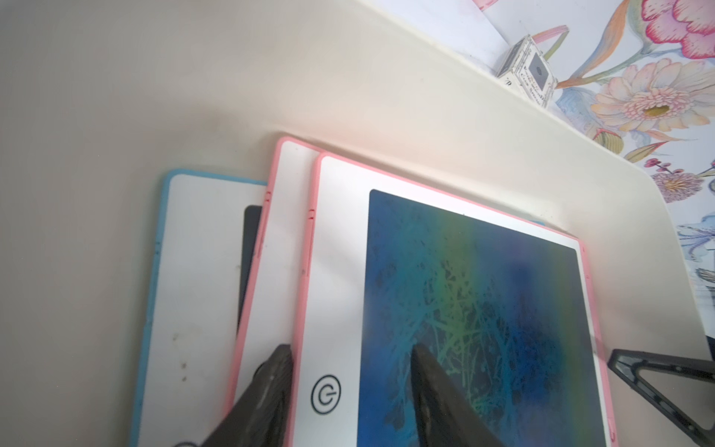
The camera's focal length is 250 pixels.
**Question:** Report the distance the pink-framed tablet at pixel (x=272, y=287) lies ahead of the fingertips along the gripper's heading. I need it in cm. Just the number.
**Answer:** 1.4

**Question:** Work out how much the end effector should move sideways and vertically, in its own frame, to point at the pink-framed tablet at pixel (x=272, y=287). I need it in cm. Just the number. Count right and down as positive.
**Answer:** (-3.2, -2.1)

